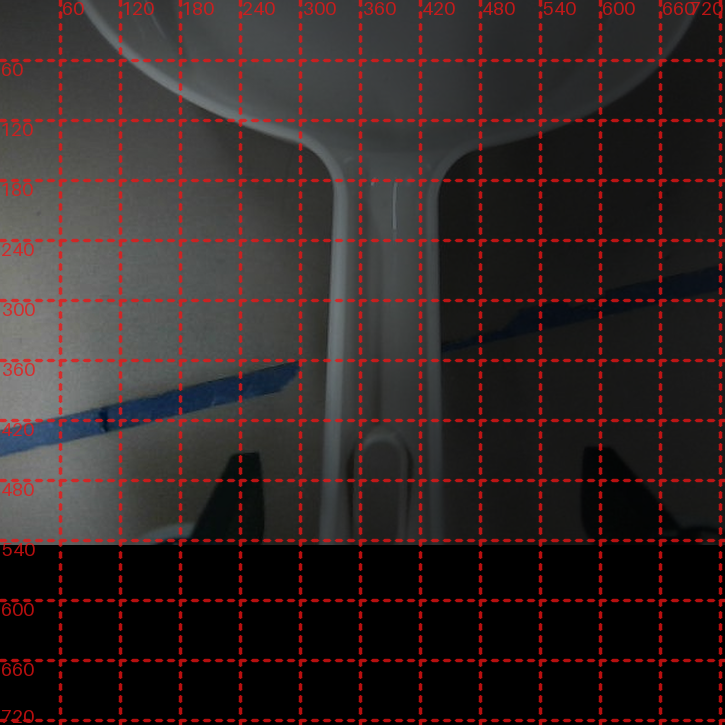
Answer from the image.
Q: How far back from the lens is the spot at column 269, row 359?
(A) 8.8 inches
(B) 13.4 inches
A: (A) 8.8 inches
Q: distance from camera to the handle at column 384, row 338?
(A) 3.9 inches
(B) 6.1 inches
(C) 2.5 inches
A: (B) 6.1 inches
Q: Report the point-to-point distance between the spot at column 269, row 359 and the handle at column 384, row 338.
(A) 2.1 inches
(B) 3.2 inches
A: (B) 3.2 inches
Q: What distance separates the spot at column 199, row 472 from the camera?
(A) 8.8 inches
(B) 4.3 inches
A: (A) 8.8 inches
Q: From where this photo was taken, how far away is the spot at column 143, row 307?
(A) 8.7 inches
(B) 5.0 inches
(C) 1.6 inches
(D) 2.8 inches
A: (A) 8.7 inches
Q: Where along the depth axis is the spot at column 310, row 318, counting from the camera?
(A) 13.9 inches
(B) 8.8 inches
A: (B) 8.8 inches
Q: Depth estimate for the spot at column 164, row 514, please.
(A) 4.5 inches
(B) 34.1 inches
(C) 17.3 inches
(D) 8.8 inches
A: (D) 8.8 inches
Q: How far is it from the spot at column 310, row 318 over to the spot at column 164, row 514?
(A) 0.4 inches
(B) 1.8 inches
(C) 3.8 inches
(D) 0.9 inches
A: (C) 3.8 inches
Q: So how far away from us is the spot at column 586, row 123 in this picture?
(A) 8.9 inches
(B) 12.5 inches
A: (A) 8.9 inches
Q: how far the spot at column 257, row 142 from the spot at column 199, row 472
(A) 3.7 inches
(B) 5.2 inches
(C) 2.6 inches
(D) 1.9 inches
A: (B) 5.2 inches
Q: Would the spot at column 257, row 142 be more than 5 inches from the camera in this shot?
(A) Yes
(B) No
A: (A) Yes
